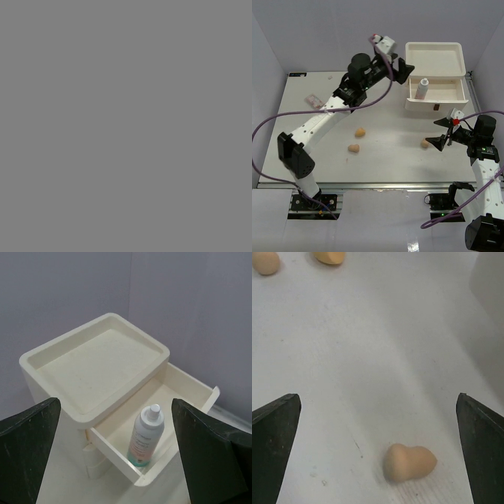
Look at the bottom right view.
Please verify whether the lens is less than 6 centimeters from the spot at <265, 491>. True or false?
false
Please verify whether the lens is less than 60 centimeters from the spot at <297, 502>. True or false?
true
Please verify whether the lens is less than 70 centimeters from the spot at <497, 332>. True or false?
true
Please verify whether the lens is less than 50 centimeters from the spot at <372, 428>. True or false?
true
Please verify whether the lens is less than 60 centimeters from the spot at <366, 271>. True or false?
true
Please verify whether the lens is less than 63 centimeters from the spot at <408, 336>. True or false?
true
